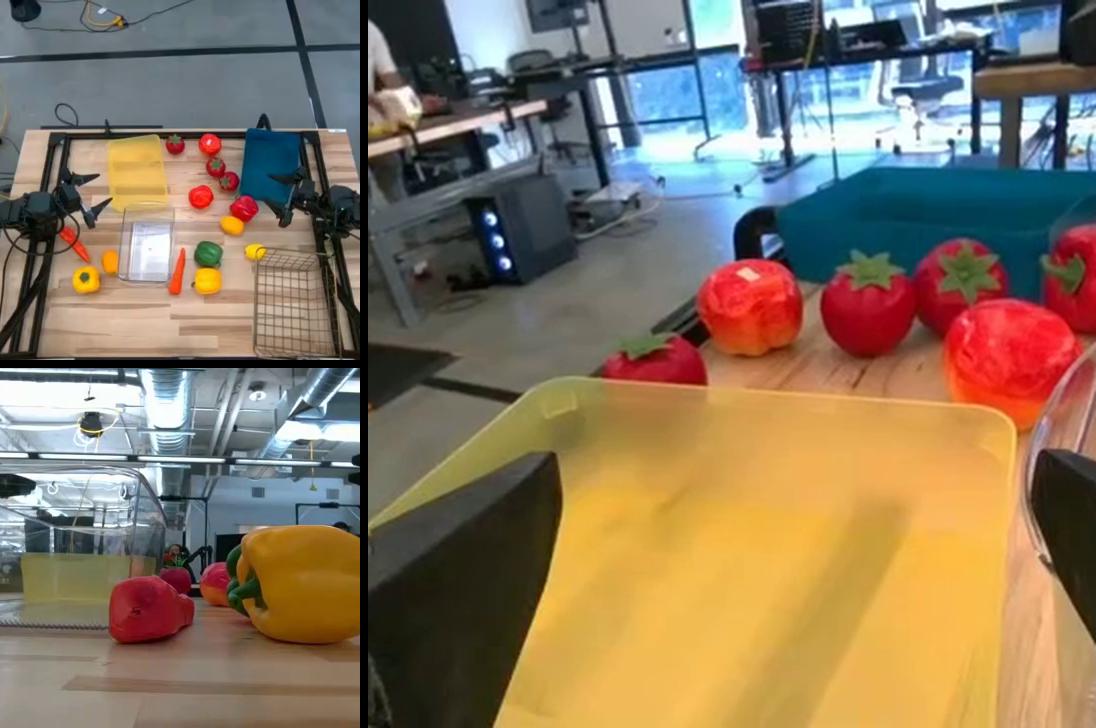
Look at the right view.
[request] Range to the yellow bin seen at (x=751, y=528) in centimetres?
[reply] About 33.8 cm.
[request] Before grasping, in my camera's picture, do I need to go up or down to point straight at the yellow bin seen at (x=751, y=528)?
[reply] Go down to aim at the yellow bin seen at (x=751, y=528).
[request] To get my fingers lined up with the yellow bin seen at (x=751, y=528), which way and how far do I move sideways in centimetres?
[reply] From here, 0.3 cm to the left.
